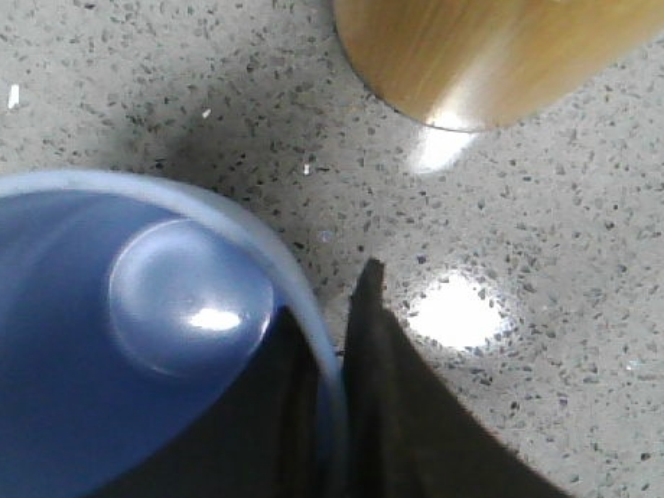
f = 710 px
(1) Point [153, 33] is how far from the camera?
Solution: 8.1 inches
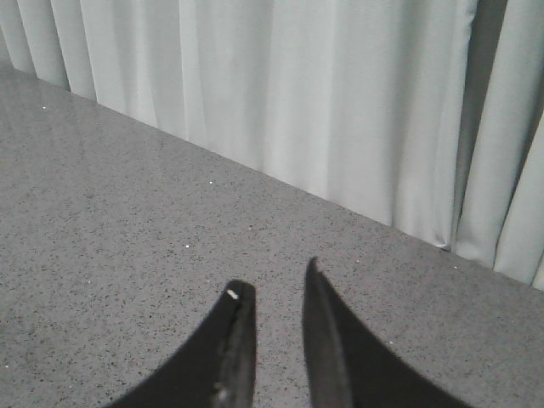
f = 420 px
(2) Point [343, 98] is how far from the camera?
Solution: 23.4 inches
